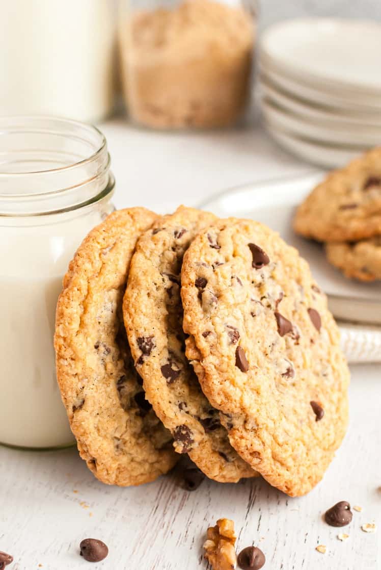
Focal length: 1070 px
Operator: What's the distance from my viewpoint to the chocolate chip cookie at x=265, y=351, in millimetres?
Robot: 390 mm
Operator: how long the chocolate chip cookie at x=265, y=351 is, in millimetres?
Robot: 102 mm
